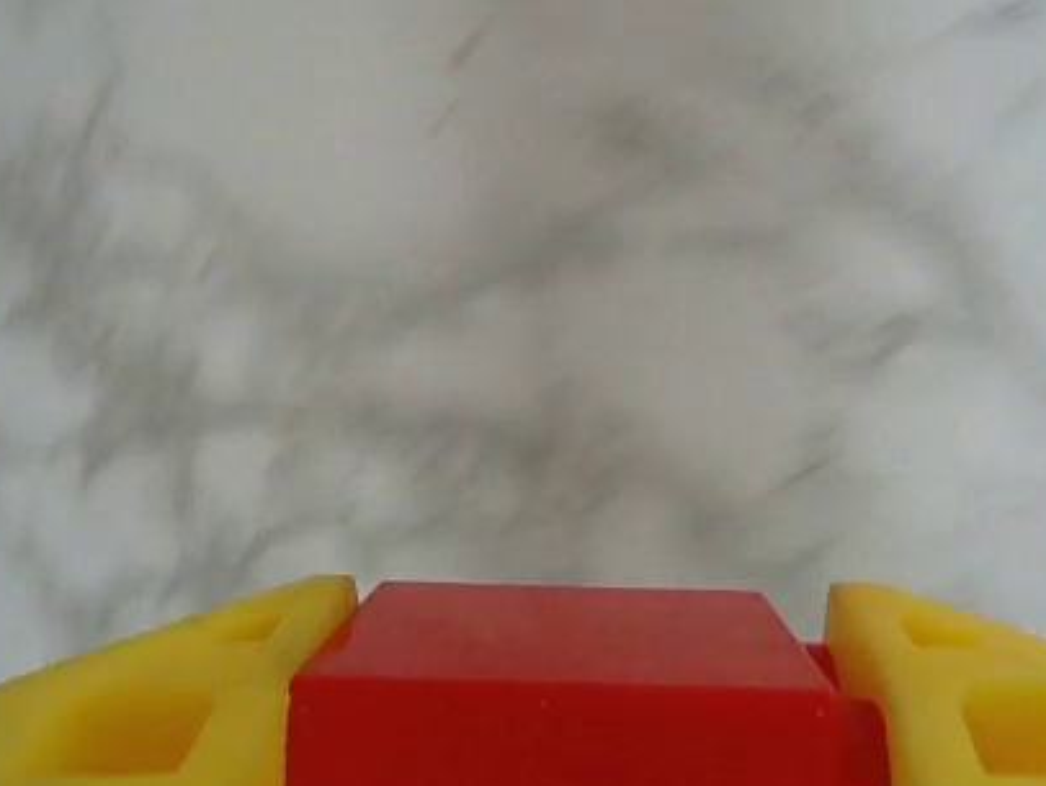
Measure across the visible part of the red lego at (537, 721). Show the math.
Actual size ≈ 3.9 cm
Edge pixels: (289, 721), (841, 721)
Size in the image = 841 - 289 = 552 px
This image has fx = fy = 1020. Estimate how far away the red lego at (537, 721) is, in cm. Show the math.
Distance from the camera = focal length * actual size / size in the image = 1020 * 3.9 / 552 = 7.2 cm
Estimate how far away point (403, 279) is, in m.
0.217
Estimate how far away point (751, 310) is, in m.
0.204
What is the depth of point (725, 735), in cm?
7.2
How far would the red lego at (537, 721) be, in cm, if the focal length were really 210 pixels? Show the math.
Distance from the camera = focal length * actual size / size in the image = 210 * 3.9 / 552 = 1.5 cm
